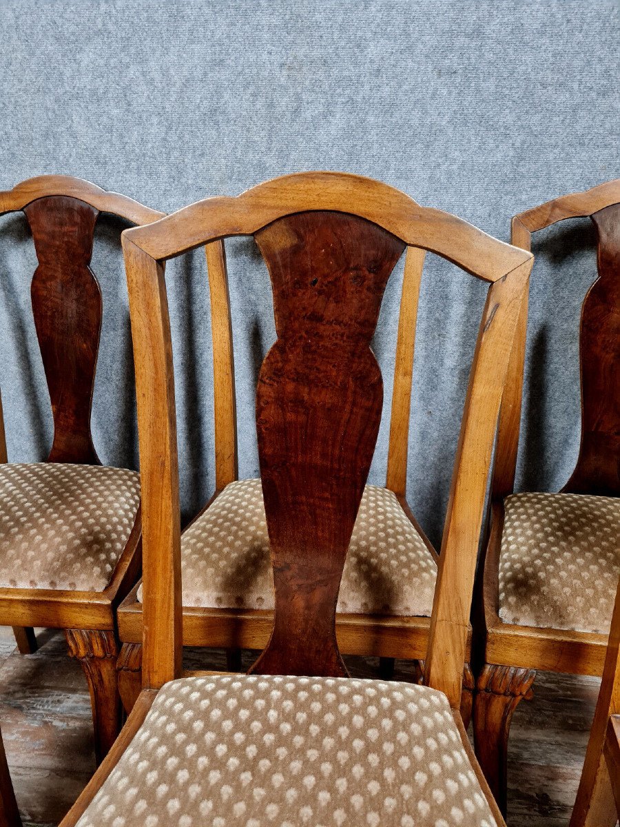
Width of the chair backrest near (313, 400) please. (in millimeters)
About 377 mm.
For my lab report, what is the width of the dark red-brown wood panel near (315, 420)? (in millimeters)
About 132 mm.
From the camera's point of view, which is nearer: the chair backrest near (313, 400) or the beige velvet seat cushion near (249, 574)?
The chair backrest.
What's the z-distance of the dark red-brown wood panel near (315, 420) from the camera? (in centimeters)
About 74.2 cm.
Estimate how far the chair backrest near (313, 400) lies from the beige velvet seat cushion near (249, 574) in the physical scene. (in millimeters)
About 330 mm.
